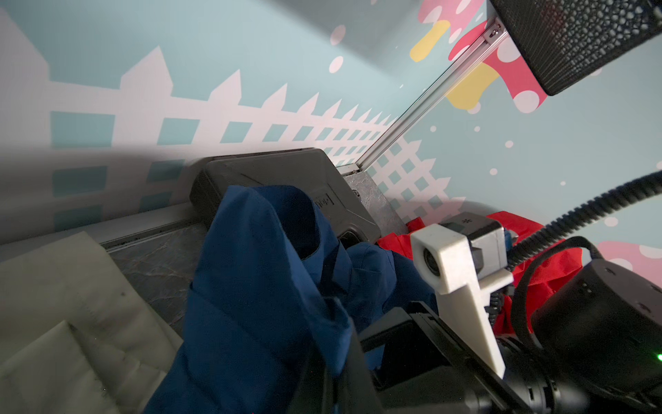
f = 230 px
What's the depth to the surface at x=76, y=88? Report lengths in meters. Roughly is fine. Around 0.14 m.
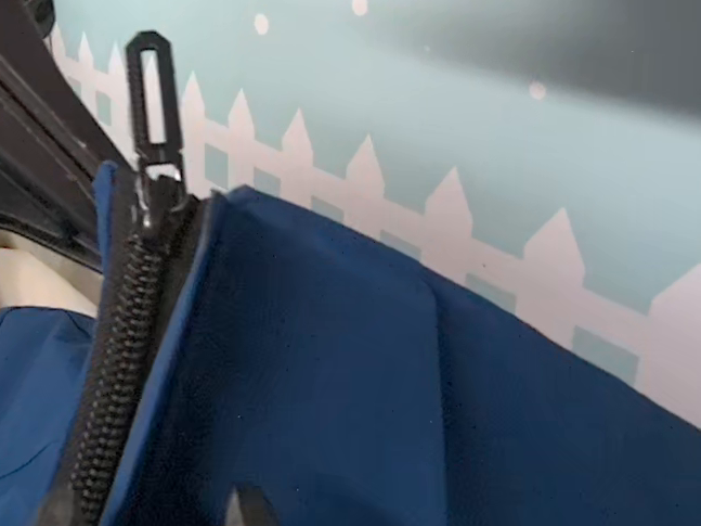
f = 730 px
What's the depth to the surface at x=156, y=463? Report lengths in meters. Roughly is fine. Around 0.10 m.
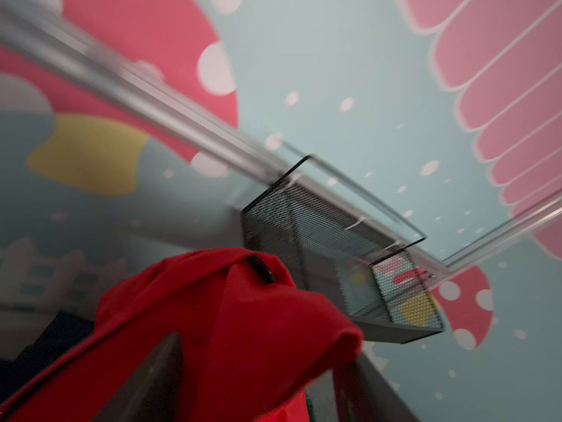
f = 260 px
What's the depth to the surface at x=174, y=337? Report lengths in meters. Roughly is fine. Around 0.09 m.
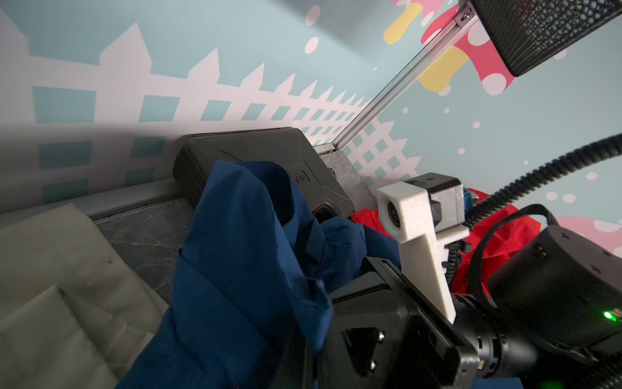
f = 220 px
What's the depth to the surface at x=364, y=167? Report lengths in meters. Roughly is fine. Around 0.70 m.
